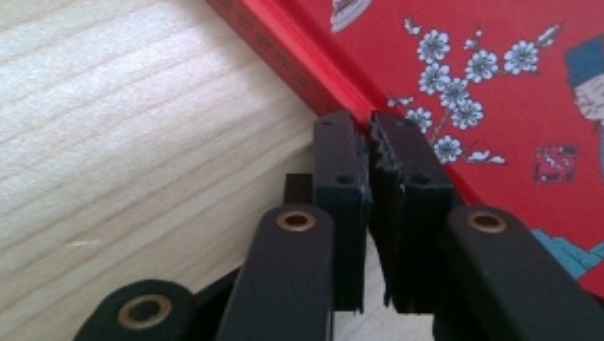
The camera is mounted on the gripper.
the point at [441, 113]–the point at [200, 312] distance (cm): 7
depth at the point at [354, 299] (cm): 8
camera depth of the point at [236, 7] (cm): 9
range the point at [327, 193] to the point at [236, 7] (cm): 4
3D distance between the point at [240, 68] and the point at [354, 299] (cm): 6
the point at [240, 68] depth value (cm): 11
